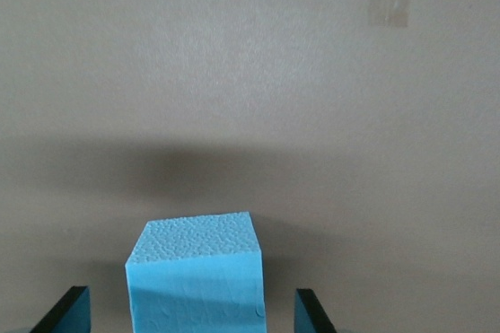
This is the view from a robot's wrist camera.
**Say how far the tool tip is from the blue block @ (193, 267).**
about 21 millimetres

